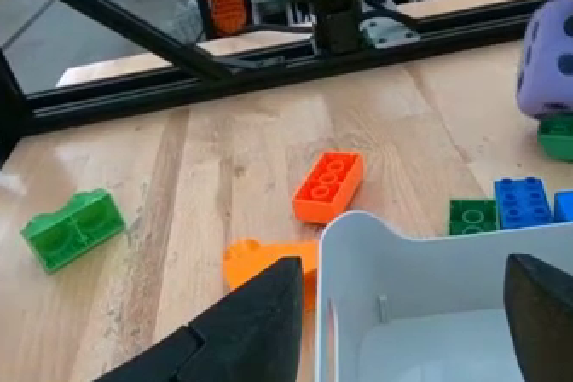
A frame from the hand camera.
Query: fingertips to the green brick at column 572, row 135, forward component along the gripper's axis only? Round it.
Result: 30 centimetres more.
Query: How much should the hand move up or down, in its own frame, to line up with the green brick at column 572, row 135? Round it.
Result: The gripper should go 6 centimetres down.
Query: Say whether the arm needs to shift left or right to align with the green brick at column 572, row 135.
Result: Right for the green brick at column 572, row 135.
